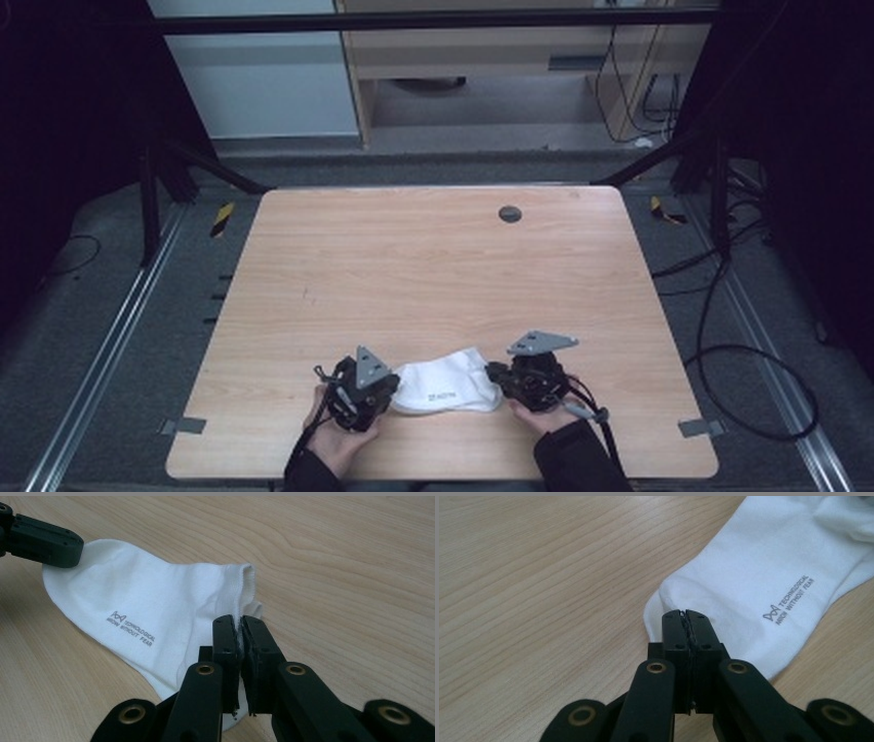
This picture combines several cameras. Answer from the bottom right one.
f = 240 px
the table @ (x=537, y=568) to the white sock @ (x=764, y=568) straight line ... 155 mm
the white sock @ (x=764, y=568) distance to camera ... 148 mm
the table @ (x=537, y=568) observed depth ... 169 mm
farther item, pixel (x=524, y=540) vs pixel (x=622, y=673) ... pixel (x=524, y=540)
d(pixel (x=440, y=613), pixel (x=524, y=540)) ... 74 mm
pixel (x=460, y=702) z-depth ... 130 mm
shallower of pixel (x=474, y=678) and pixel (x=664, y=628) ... pixel (x=664, y=628)
